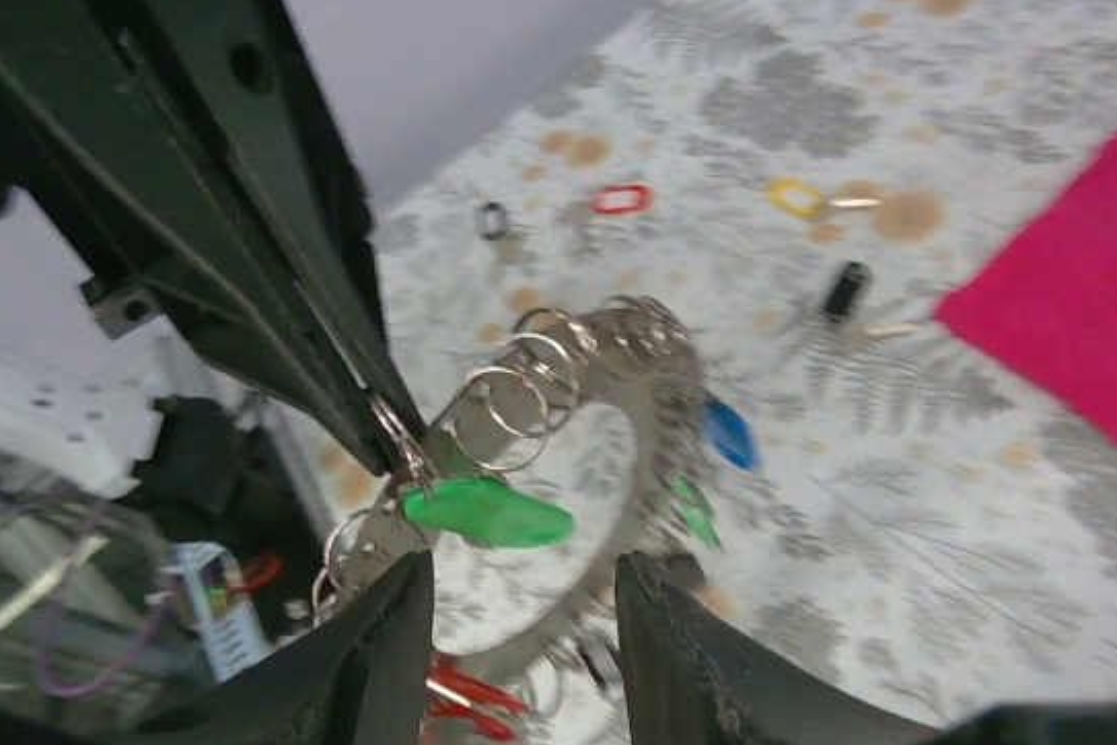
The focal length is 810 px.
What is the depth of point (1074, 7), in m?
0.584
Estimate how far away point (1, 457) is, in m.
0.821
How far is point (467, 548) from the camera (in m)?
0.574
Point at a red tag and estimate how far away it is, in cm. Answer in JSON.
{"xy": [620, 198], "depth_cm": 66.9}
